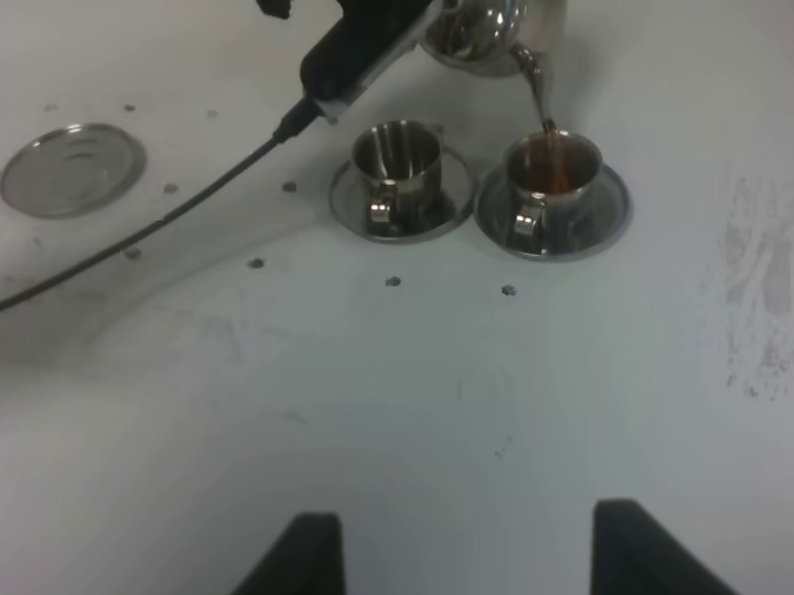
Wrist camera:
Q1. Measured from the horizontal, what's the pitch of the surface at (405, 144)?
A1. 51 deg

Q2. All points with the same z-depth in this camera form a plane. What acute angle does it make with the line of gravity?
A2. 47 deg

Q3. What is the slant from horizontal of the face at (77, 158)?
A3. 1 deg

